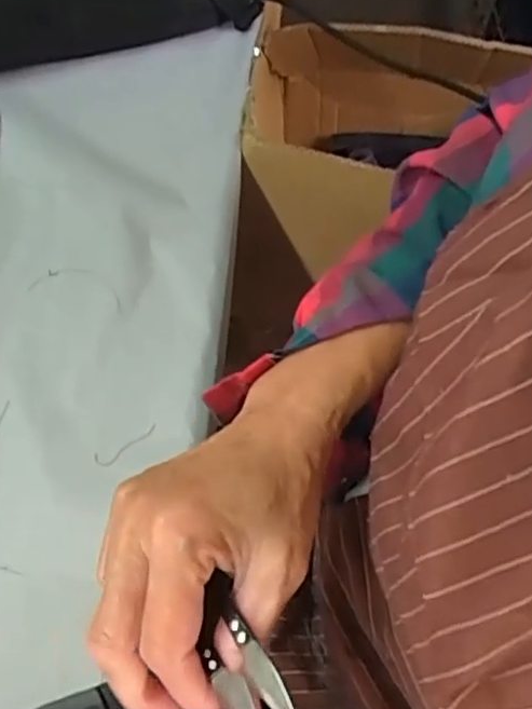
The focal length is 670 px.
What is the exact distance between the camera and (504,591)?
8.08 inches

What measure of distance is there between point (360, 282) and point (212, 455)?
119 mm

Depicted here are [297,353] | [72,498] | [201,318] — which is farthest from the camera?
[201,318]

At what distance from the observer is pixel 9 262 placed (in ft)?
1.530

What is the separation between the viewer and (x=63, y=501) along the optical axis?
0.390 m

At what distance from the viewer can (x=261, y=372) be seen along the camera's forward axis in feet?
1.041

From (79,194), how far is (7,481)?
0.746 feet

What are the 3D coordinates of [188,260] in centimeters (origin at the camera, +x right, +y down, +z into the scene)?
(-5.7, -6.8, 48.4)

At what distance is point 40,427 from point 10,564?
84 millimetres

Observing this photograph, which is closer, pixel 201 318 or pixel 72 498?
pixel 72 498

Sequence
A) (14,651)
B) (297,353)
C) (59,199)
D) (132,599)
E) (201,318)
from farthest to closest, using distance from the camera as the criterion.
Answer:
(59,199)
(201,318)
(14,651)
(297,353)
(132,599)

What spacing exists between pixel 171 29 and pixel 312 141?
535mm

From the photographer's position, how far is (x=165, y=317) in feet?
1.481

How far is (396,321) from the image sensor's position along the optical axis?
313mm

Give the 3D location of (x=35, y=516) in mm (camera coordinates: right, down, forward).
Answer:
(-136, 95, 384)

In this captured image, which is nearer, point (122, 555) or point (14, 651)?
point (122, 555)

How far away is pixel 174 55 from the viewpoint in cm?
61.0

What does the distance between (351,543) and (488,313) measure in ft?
0.631

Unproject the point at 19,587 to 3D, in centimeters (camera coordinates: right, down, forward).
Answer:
(-13.8, 13.1, 36.5)

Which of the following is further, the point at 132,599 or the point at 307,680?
the point at 307,680

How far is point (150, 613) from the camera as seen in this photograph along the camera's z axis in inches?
9.07

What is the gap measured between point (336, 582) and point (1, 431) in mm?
221

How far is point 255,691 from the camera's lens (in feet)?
0.740
